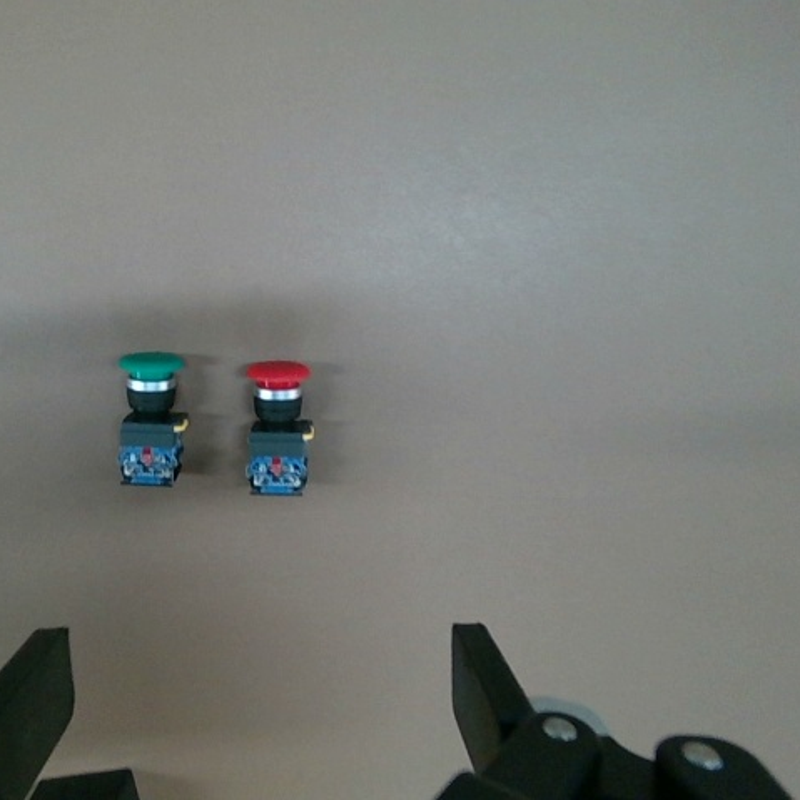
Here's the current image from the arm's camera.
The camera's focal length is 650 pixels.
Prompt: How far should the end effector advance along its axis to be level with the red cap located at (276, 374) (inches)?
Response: about 8.7 in

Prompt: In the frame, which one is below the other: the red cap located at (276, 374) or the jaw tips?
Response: the jaw tips

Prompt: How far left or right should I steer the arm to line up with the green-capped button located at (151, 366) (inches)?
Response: left by 3.0 in

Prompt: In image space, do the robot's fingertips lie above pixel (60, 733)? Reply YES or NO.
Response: YES

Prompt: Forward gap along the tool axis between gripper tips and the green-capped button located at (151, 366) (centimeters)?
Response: about 22.1 cm

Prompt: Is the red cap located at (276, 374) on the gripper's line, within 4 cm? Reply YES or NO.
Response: NO

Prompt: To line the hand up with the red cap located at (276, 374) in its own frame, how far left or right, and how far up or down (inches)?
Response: left by 0.1 in / up by 2.0 in

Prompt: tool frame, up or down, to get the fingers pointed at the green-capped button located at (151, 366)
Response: up

